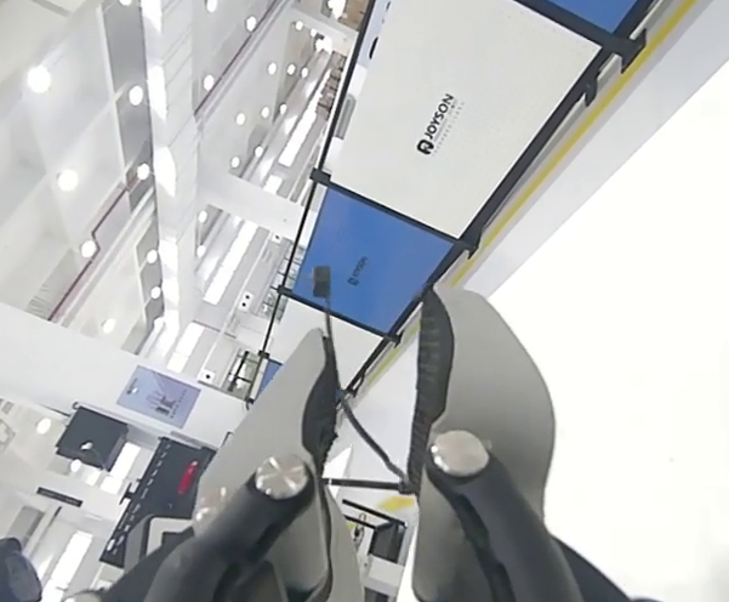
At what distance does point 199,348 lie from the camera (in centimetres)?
584.6

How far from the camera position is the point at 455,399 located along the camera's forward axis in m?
0.106

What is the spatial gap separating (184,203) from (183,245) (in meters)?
0.444

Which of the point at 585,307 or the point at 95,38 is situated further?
the point at 95,38

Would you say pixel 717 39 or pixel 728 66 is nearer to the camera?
pixel 728 66

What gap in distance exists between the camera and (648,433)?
30.8cm

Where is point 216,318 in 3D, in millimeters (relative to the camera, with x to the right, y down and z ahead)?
(-1552, 220, 5935)

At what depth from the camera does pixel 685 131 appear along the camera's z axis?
0.408 m

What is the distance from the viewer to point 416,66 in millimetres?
2212

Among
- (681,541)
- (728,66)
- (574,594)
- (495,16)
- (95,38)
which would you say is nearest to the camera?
(574,594)

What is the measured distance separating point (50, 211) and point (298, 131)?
2.659m

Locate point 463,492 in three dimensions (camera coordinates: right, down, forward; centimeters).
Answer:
(1.6, 3.0, 8.2)

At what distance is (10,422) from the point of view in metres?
4.541

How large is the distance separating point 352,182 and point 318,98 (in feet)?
13.275

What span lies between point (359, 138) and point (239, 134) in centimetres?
384.7

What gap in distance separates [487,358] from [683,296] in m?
0.287

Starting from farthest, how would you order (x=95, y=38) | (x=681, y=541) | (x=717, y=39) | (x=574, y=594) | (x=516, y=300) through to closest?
(x=95, y=38) > (x=717, y=39) > (x=516, y=300) > (x=681, y=541) > (x=574, y=594)

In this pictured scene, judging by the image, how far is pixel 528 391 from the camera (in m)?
0.106

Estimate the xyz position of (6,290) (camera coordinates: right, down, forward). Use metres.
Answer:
(-2.845, -0.056, 4.591)

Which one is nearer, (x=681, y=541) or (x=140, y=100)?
(x=681, y=541)

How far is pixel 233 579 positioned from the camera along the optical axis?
0.078 meters

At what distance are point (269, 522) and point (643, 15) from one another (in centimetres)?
228.1

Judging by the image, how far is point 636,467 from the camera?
12.08 inches
